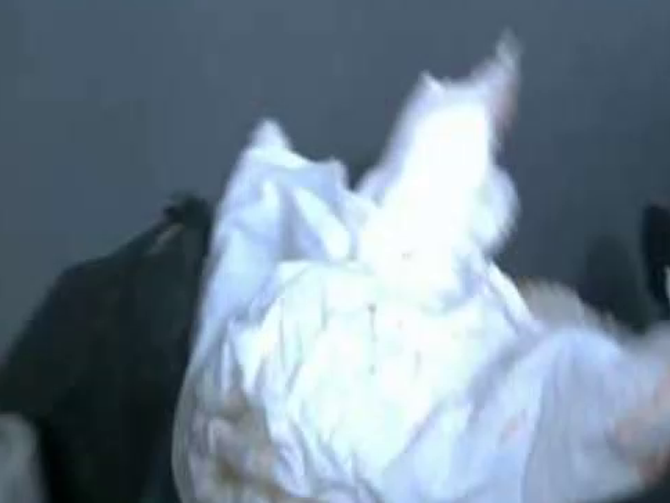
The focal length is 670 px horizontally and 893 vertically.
estimated depth of the surface at (132, 419) (cm): 10.4
measured distance the surface at (204, 409) to the surface at (107, 287) (cm): 2.0
lens-to-surface at (204, 409) distance (cm): 10.9
the surface at (164, 93) vs the surface at (317, 401) nearer camera: surface at (317, 401)
the surface at (230, 119) camera range (cm): 14.3
the surface at (400, 482) z distance from camera (cm): 9.9
